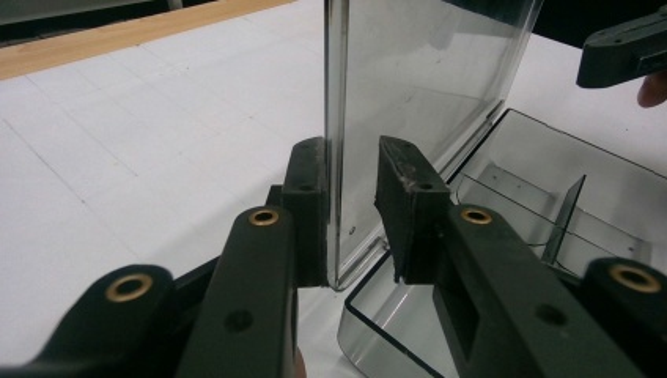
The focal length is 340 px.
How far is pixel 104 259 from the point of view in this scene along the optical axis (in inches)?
6.52

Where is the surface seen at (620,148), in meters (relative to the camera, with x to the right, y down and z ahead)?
(0.247, -0.034, 0.288)

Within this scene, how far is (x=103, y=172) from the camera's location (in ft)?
0.668

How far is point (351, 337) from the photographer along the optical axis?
0.129 metres

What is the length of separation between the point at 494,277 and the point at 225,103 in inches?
9.89

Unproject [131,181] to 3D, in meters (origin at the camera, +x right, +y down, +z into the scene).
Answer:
(-0.119, -0.004, 0.201)

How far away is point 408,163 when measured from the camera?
0.303 ft

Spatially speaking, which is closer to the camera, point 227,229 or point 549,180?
point 227,229

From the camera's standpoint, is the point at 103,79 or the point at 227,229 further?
the point at 103,79

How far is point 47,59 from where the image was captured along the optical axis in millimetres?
297

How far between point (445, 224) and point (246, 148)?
180 mm

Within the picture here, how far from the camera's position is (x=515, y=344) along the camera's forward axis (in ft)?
0.155

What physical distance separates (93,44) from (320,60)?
0.729 ft

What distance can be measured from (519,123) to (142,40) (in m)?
0.353

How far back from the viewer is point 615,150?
28.5cm

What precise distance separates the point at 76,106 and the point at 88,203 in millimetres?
101

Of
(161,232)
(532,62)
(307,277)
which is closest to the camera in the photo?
(307,277)

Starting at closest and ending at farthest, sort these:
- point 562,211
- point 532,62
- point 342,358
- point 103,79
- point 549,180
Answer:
point 342,358 → point 562,211 → point 549,180 → point 103,79 → point 532,62

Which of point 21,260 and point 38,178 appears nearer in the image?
point 21,260

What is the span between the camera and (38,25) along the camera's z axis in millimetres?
1304

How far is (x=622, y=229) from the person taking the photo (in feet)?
0.718

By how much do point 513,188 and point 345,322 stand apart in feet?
0.564

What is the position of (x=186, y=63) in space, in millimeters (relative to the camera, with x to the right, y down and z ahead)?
(-129, -111, 301)
